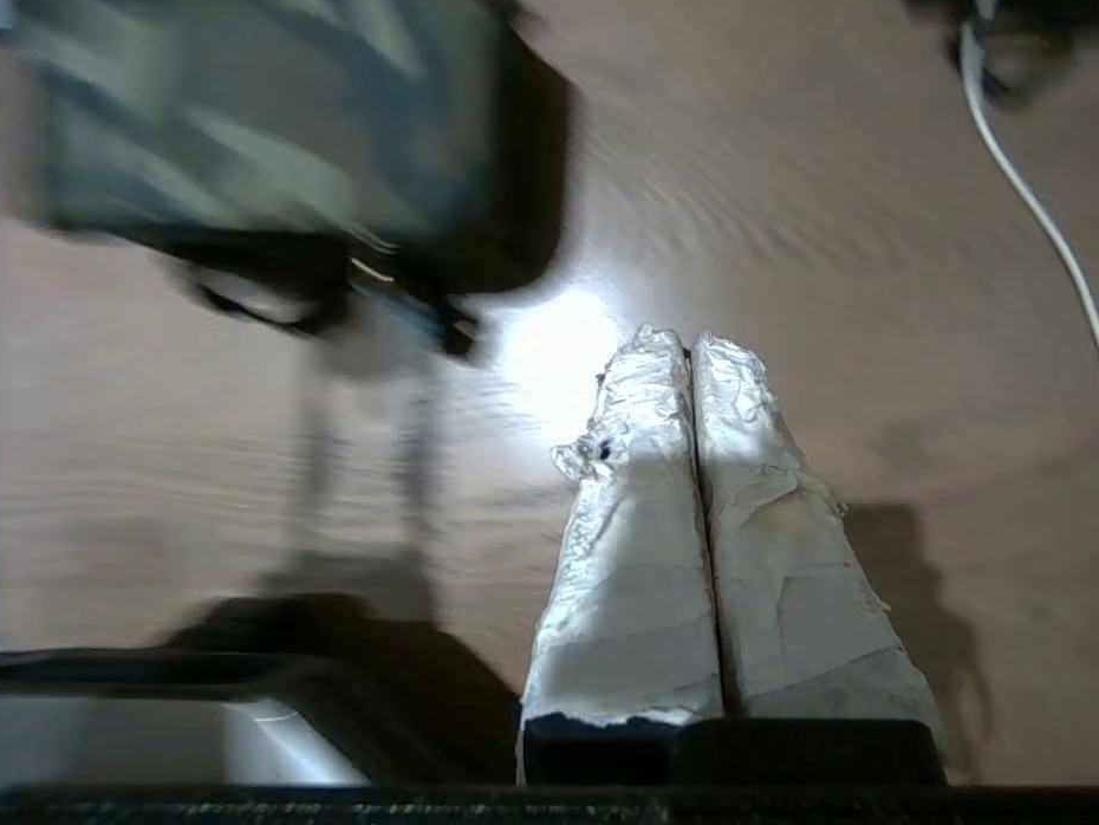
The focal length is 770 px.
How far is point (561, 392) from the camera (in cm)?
63.3
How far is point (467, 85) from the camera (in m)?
0.48
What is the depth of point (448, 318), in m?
0.62
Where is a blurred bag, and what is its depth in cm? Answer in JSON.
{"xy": [261, 117], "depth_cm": 47.7}
